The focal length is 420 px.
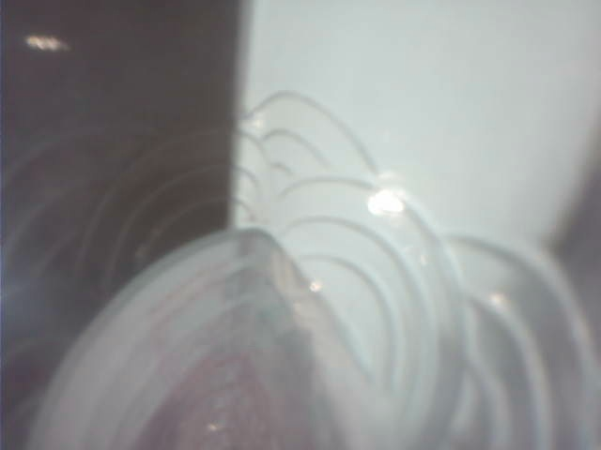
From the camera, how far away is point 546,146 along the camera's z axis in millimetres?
171

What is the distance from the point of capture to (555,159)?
16.8cm

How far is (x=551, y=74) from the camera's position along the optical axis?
0.165m

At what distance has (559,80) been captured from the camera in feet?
0.531

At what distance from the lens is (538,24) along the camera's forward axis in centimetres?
16.7
